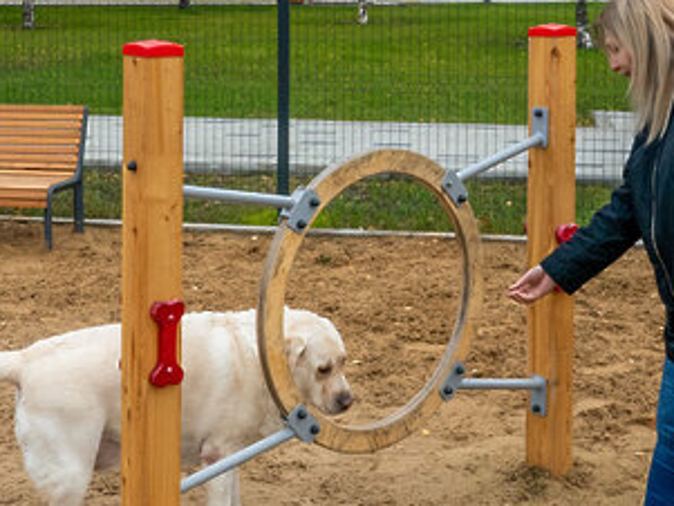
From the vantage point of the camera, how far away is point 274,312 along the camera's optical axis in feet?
14.5

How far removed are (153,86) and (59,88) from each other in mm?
9530

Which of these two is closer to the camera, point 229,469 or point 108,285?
point 229,469

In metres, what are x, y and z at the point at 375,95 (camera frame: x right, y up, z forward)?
(0.36, 1.52, 15.66)

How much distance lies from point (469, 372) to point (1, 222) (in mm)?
4417

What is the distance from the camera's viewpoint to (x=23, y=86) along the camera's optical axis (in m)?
13.8

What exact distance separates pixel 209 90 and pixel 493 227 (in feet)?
18.8

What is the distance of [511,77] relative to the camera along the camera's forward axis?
15.2 meters

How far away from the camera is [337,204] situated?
36.6 feet

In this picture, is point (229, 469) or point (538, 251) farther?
point (538, 251)

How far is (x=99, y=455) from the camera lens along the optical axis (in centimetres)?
488

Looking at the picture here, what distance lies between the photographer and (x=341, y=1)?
18.6 metres

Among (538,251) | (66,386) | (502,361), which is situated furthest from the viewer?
(502,361)

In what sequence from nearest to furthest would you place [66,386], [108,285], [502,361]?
[66,386] < [502,361] < [108,285]

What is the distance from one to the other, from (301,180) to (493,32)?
3408 mm

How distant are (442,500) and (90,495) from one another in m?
1.21

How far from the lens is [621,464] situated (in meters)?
6.02

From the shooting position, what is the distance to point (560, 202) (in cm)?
563

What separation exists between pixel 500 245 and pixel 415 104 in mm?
5514

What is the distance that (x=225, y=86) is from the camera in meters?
15.4

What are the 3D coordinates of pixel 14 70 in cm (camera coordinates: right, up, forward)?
(-272, 154, 1355)

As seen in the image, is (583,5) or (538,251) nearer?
(538,251)

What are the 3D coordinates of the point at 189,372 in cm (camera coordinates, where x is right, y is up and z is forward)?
(-44, -35, 480)
